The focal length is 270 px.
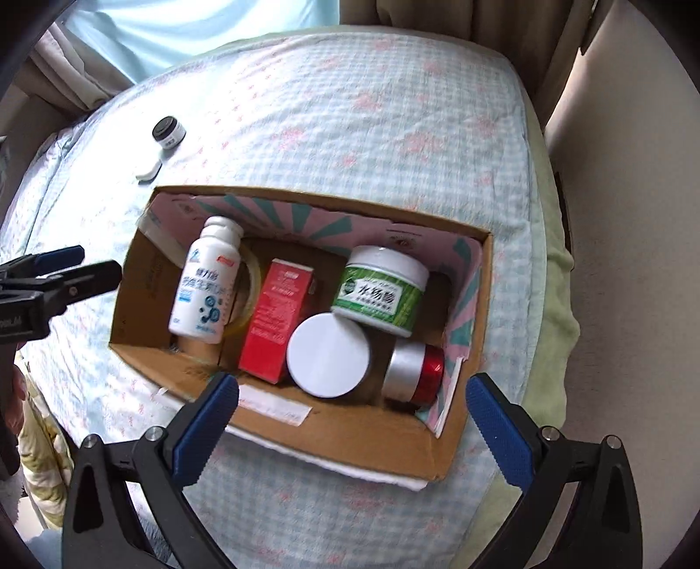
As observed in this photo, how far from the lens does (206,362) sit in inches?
10.07

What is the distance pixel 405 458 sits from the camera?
14.6cm

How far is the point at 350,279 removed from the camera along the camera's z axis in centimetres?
20.1

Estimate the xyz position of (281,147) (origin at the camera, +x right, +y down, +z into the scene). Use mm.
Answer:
(-86, -187, 306)

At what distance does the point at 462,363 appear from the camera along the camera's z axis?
158 millimetres

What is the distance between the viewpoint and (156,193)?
0.696 ft

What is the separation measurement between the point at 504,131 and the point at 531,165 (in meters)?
0.062

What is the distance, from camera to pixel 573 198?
1.326ft

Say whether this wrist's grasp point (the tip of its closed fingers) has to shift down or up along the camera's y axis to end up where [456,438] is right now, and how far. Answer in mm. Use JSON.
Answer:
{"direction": "down", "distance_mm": 49}

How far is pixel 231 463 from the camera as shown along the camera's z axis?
233 mm

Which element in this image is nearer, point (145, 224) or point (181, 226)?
point (145, 224)

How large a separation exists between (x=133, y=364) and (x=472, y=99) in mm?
517

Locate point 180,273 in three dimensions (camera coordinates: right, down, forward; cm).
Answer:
(-19.5, -2.3, 27.1)

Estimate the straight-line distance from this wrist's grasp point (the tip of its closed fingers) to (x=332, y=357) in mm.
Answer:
84

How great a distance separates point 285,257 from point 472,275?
0.581 feet

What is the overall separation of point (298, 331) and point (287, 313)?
20mm

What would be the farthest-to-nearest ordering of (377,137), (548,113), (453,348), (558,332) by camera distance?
(548,113), (377,137), (558,332), (453,348)

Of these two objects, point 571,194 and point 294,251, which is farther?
point 571,194

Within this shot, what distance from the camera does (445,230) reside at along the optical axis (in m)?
0.171

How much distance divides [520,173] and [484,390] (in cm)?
29.3

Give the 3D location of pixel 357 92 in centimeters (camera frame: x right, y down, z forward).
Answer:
(1.3, -29.0, 31.4)

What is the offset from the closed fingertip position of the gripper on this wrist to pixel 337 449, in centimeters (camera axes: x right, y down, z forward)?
(-0.8, 5.9, 1.9)

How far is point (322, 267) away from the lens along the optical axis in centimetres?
26.1

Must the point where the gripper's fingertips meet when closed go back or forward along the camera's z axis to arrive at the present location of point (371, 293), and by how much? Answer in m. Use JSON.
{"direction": "forward", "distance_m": 0.064}

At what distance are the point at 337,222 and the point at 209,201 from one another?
125mm

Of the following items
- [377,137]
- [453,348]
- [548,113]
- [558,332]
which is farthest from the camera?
[548,113]

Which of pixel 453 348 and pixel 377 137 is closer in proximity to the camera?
pixel 453 348
